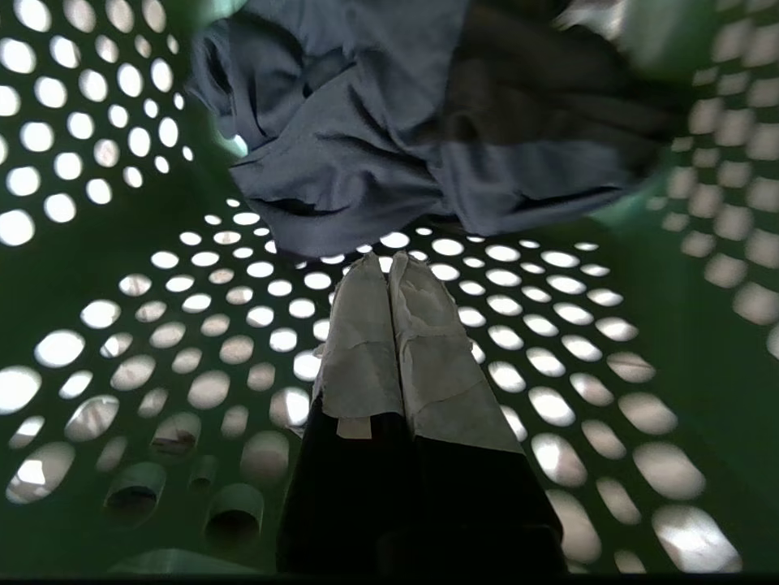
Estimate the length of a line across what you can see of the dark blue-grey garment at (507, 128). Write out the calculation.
True size ≈ 27.0 cm
Endpoints: (219, 128), (671, 128)
Size in the image = 671 - 219 = 452 px
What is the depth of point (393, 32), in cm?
25.8
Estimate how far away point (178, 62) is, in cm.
33.6
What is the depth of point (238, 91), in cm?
31.8
